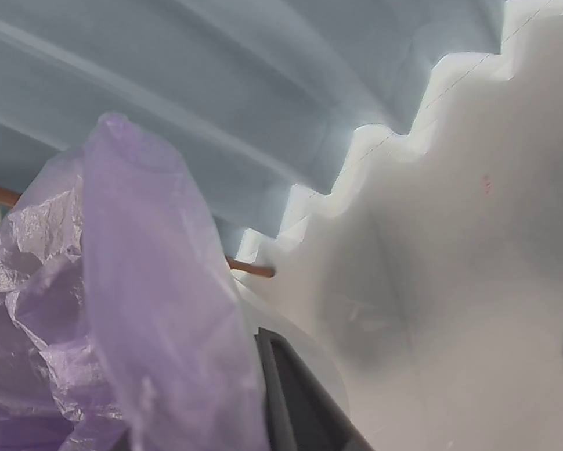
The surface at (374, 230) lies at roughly 0.608 meters from the camera.
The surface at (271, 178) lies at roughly 0.742 meters from the camera.
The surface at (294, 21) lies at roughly 0.350 meters from the camera.
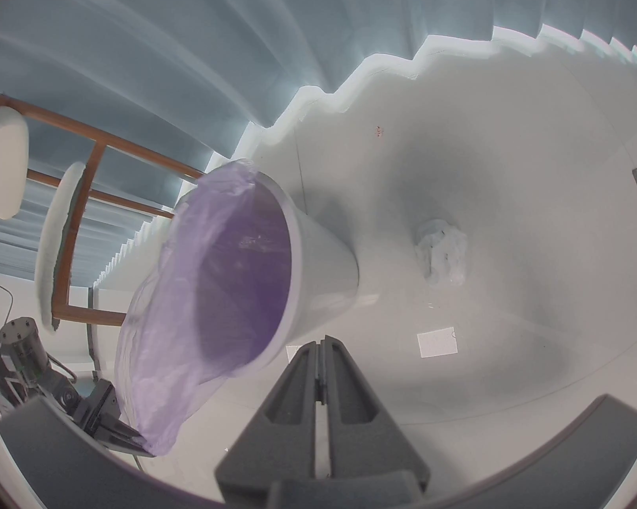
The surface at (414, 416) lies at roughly 0.297 meters from the camera.
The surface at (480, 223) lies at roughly 0.298 meters from the camera.
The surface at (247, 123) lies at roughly 0.608 meters from the camera.
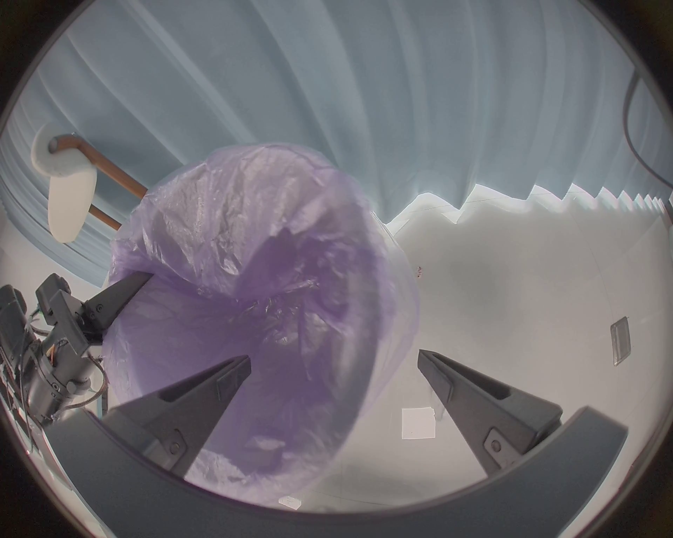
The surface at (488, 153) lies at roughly 0.362 meters from the camera.
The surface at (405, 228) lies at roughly 0.566 meters from the camera.
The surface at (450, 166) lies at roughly 0.387 meters from the camera.
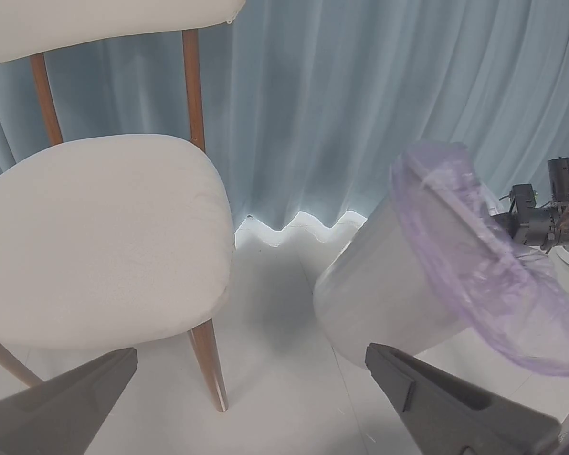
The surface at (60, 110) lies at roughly 0.371 meters from the camera.
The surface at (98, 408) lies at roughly 0.056 meters from the camera.
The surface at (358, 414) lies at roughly 0.512 meters from the camera.
